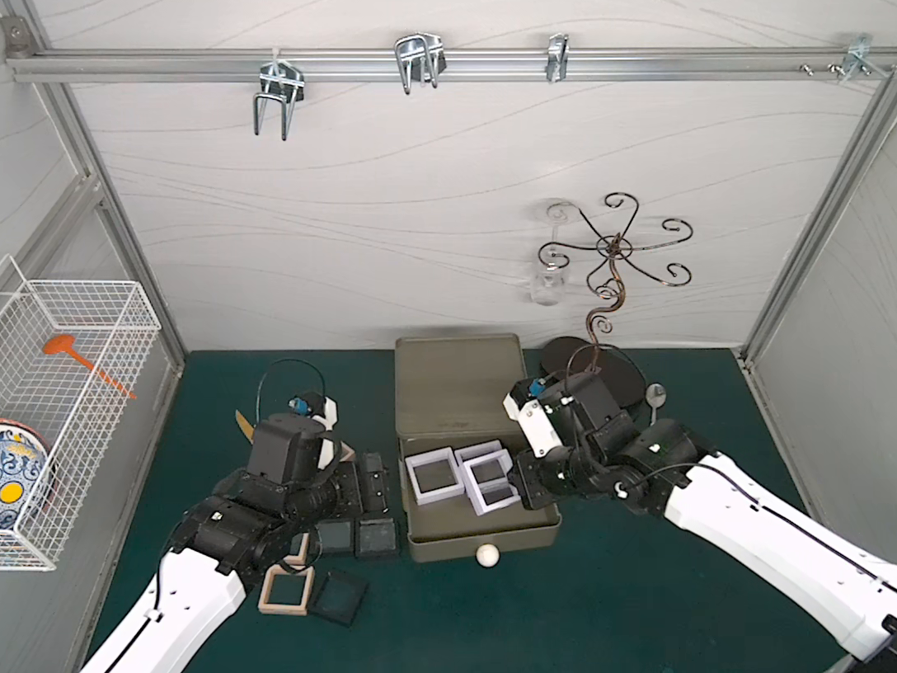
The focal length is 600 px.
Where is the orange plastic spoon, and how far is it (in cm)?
(61, 344), 80.0 cm
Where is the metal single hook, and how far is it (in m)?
(557, 57), 0.803 m
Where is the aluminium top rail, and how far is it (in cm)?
(556, 59), 80.0 cm
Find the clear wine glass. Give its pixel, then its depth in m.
(555, 214), 0.974 m
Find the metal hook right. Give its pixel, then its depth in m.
(858, 52), 0.780 m
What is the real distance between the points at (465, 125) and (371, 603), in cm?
73.8
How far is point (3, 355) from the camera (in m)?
0.733
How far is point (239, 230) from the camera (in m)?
1.034
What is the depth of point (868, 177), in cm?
94.5
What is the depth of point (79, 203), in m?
0.895
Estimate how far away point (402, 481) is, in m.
0.838
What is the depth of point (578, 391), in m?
0.586
